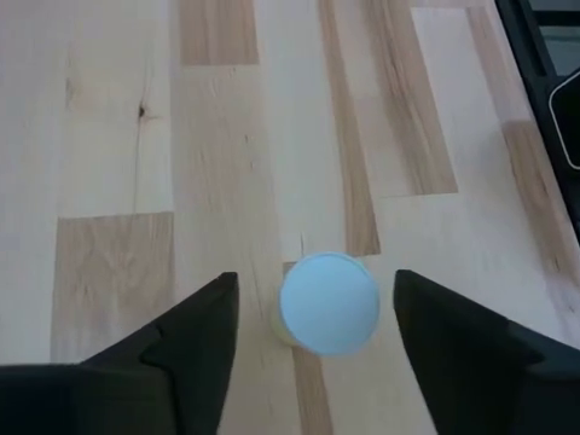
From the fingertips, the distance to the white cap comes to 1.2 cm.
